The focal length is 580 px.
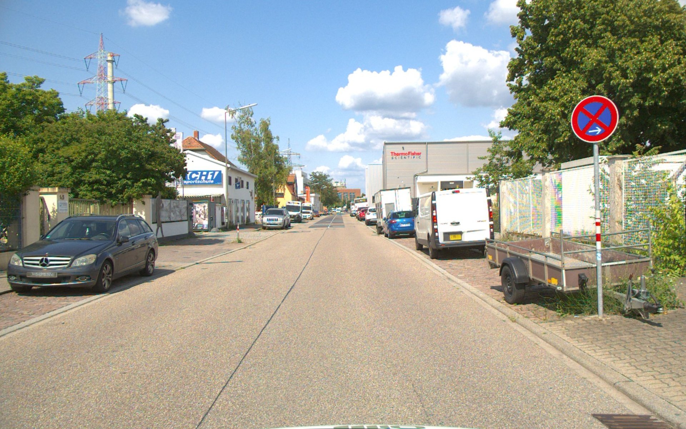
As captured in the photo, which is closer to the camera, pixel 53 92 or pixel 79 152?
pixel 79 152

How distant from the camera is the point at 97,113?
3089cm

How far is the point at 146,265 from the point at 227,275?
192cm

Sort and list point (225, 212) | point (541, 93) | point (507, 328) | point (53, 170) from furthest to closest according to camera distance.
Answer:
point (225, 212) > point (541, 93) > point (53, 170) > point (507, 328)

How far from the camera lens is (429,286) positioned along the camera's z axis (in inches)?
457

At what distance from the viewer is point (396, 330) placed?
735 cm

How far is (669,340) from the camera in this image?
6323 mm

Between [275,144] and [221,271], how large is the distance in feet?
201

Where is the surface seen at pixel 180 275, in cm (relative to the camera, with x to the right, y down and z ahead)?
(-410, 150, 1408)

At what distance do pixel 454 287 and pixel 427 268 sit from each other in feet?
11.4

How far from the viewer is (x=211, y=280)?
1286 centimetres

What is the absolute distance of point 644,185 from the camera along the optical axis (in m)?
12.8

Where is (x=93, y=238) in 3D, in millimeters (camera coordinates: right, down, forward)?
(-5196, 542, 11721)

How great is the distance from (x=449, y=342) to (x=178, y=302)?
16.9ft

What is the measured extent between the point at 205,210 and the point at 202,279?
2718 cm

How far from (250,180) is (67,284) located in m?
45.7

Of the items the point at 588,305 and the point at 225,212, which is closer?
the point at 588,305

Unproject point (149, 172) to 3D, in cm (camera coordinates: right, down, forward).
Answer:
(-872, -160, 2525)

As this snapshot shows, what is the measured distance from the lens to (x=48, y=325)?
8276 millimetres

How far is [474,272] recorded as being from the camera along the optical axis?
13.6 metres

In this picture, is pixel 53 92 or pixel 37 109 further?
pixel 53 92

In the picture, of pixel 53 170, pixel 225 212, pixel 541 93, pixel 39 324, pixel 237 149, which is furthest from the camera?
pixel 237 149

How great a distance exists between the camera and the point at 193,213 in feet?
115
